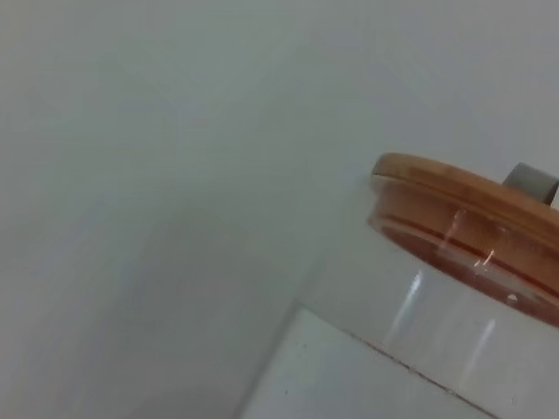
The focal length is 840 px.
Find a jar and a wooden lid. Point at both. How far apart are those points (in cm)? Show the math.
Jar: at (445, 347), depth ≈ 36.8 cm
Wooden lid: at (482, 232), depth ≈ 36.1 cm
Difference in the image plane ≈ 5.2 cm
Depth difference = 36.8 - 36.1 = 0.7 cm
Distance = √(difference in the image plane² + depth difference²) = √(5.2² + 0.7²) = 5.2 cm
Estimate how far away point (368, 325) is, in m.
0.383
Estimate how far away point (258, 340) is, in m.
0.534
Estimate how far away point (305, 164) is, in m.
0.533
